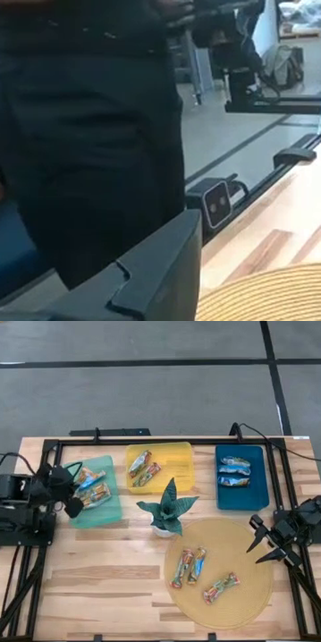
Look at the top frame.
How much farther the person at column 70, row 70 is than the spot at column 142, row 286 from the camera: 49 centimeters.
Taking depth into account, the person at column 70, row 70 and the spot at column 282, row 288 are 37 centimeters apart.
The spot at column 133, row 261 sits 8 centimeters from the camera.
Relative to the camera, the spot at column 80, row 146 sits at a depth of 57 centimeters.
The camera's distance to the spot at column 282, row 288 comes out to 35 centimeters.
The spot at column 142, row 286 lies at a distance from the spot at column 80, row 146 of about 51 centimeters.
